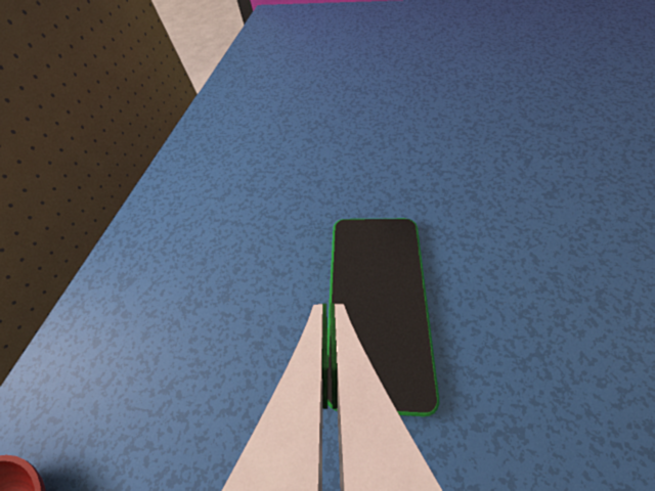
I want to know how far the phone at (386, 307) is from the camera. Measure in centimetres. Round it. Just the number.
22
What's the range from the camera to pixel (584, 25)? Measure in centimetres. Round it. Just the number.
41
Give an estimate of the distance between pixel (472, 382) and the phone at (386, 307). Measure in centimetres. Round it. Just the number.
7
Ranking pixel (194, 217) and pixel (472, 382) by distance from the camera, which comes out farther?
pixel (194, 217)
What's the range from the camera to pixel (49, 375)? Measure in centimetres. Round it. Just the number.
23
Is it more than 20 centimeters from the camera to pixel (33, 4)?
Yes
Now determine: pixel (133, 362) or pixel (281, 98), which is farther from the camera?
pixel (281, 98)
